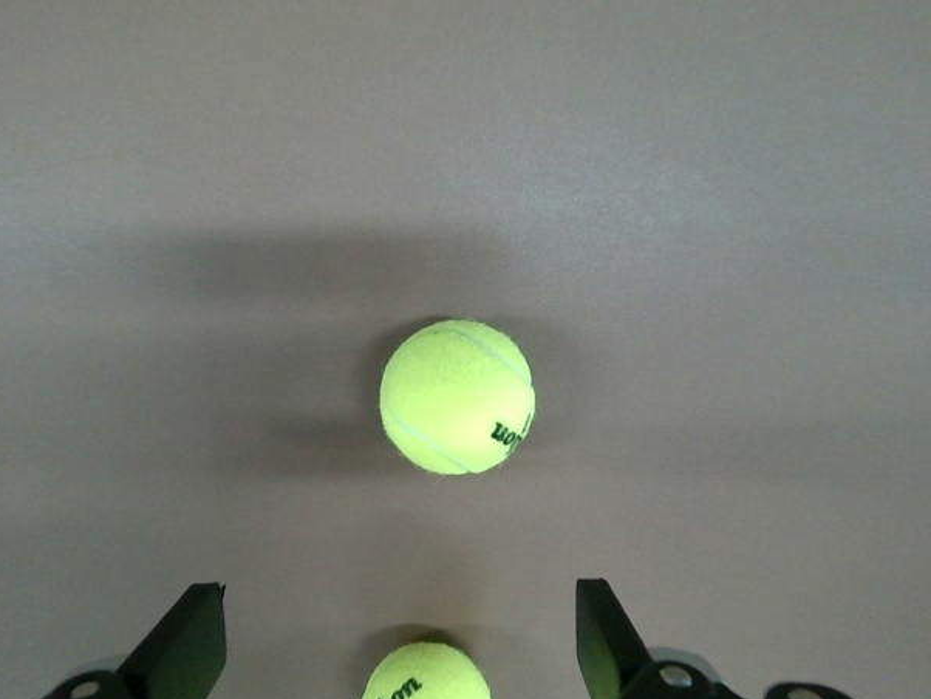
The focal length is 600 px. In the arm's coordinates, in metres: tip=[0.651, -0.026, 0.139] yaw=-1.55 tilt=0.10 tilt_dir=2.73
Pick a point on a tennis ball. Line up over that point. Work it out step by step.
Tennis ball: at (458, 398)
Going straight down, the gripper lands at: (422, 465)
Offset right in the picture ≈ 0.016 m
Offset up in the picture ≈ 0.033 m
Picture right, in the arm's axes = (cos(yaw), sin(yaw)) = (cos(-1.55), sin(-1.55)) = (0.021, -1.000)
Picture up, in the arm's axes = (-sin(yaw), cos(yaw)) = (1.000, 0.021)
Move = offset right × picture right + offset up × picture up = 0.016 × (0.021, -1.000) + 0.033 × (1.000, 0.021) = (0.033, -0.015) m
Goal = tip + move = (0.651, -0.026) + (0.033, -0.015) = (0.684, -0.041) m
Length of the move = √(0.033² + (-0.015)²) = 0.036 m
Lined up to begin with (within 0.02 m)? 0.036 ≥ 0.02, so no
